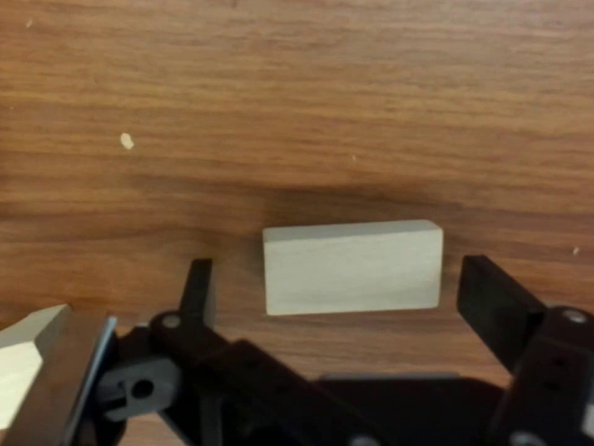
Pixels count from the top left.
Question: Which one is less deep in the scene, the point at (418,254) or the point at (332,314)?
Answer: The point at (418,254)

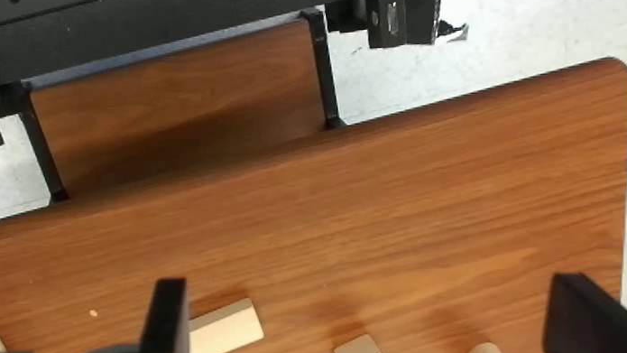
Question: Which one is less deep in the scene, the point at (452,71) or the point at (496,155)?
Answer: The point at (496,155)

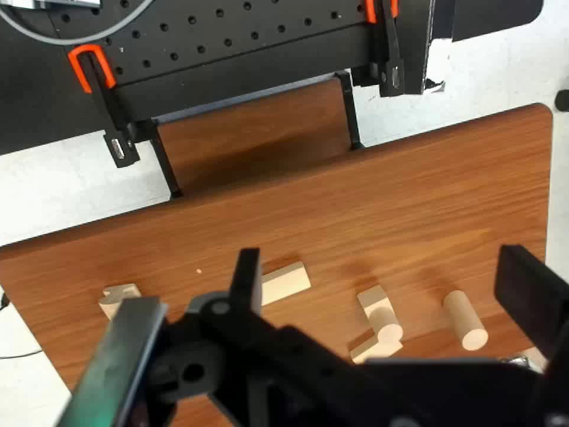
Question: Which one is less deep in the scene, the point at (383,328) or the point at (50,213)?
Answer: The point at (383,328)

